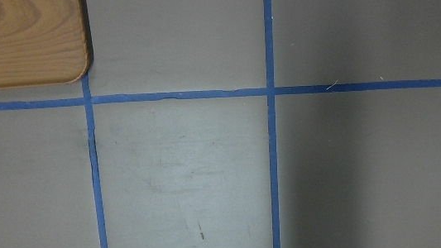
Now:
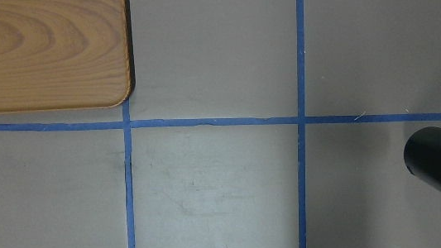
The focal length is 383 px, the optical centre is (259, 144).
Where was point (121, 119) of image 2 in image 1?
[81, 95]
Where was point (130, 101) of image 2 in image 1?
[89, 75]
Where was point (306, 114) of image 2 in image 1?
[275, 85]
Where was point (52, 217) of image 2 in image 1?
[18, 199]
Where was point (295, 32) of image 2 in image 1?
out of view
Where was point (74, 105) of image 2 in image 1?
[31, 82]
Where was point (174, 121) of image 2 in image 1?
[137, 96]
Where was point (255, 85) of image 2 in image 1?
[220, 55]
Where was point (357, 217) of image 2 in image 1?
[331, 189]
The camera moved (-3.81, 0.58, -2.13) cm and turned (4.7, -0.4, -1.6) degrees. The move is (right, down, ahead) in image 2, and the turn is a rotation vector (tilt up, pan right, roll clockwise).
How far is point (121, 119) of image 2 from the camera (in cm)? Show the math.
Match in image 1: (81, 95)
Lens distortion: small
Without the rotation = (81, 95) rotated by (-4.7, 0.4, 1.6) degrees = (87, 122)
Parallax in x = 87 - 121 = -34 px
Pixels from centre = 87 - 259 = -172 px
Depth = (focal length × move right - pixels from centre × move ahead) / parallax = (383 × (-3.81) - (-172) × (-2.13)) / (-34) = (-1459.23 - 366.36) / (-34) = -1825.59 / (-34) = 53.7 cm
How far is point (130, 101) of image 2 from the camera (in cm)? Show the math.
Match in image 1: (89, 75)
Lens distortion: small
Without the rotation = (89, 75) rotated by (-4.7, 0.4, 1.6) degrees = (96, 103)
Parallax in x = 96 - 130 = -34 px
Pixels from centre = 96 - 259 = -163 px
Depth = (focal length × move right - pixels from centre × move ahead) / parallax = (383 × (-3.81) - (-163) × (-2.13)) / (-34) = (-1459.23 - 347.19) / (-34) = -1806.42 / (-34) = 53.1 cm
